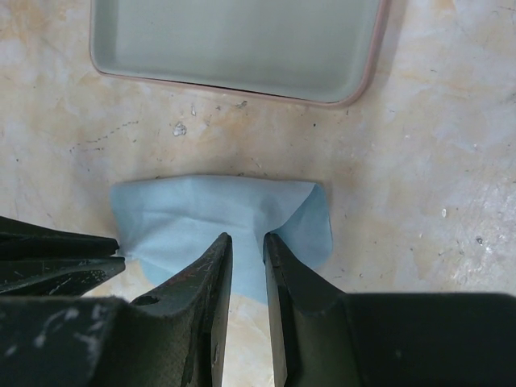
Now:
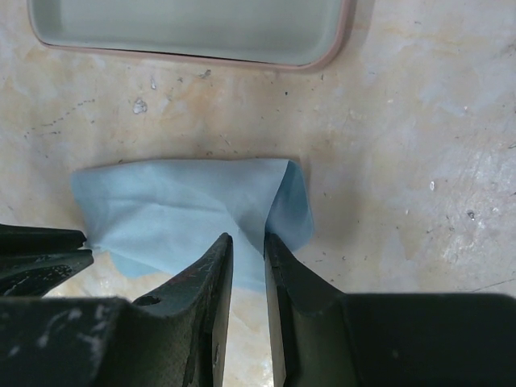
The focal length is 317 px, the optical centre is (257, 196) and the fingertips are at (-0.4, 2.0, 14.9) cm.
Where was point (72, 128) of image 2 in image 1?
[115, 146]
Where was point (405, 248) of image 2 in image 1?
[418, 269]
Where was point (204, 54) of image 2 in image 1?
[242, 88]
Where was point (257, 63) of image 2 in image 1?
[290, 98]
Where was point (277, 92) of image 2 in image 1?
[306, 123]
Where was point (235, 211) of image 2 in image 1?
[259, 227]
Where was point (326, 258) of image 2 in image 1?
[345, 275]
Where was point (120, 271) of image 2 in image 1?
[148, 278]
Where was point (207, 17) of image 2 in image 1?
[246, 56]
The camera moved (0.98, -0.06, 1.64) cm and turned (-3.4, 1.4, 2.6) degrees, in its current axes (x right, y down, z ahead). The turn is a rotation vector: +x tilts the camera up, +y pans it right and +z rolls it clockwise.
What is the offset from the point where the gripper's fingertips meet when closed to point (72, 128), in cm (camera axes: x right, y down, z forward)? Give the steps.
Same point in image 1: (115, 146)
Lens distortion: small
Corrected for the turn = (115, 146) rotated by (3.4, -1.4, -2.6) degrees = (101, 133)
Disparity in x = 101 − 72 = 29 px
Pixels from centre = 101 − 257 = -156 px
Depth = (focal length × move right − pixels from centre × move ahead) ÷ disparity = (317 × 0.98 − (-156) × 1.64) ÷ 29 = (310.66 − (-255.84)) ÷ 29 = 566.5 ÷ 29 = 19.5 cm
Right of the camera ≈ -11.5 cm
Down from the camera ≈ -4.2 cm
From the fingertips = (right, down, depth) − fingertips = (-11.5, -4.2, 19.5) − (-0.4, 2.0, 14.9) = (-11.1, -6.2, 4.6) cm
Between the fingers? no
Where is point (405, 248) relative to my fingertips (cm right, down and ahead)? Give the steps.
Same point in image 1: (418, 269)
Lens distortion: small
Corrected for the turn = (418, 269) rotated by (3.4, -1.4, -2.6) degrees = (409, 242)
Disparity in y = 242 − 248 = -6 px, too small to triangulate
Depth ≈ 13.5 cm
Right of the camera = (x − centre x) × depth ÷ focal length = (405 − 257) × 13.5 ÷ 317 = 6.3 cm
Down from the camera = (y − centre y) × depth ÷ focal length = (248 − 196) × 13.5 ÷ 317 = 2.2 cm
From the fingertips = (right, down, depth) − fingertips = (6.3, 2.2, 13.5) − (-0.4, 2.0, 14.9) = (6.7, 0.2, -1.4) cm
Between the fingers? no
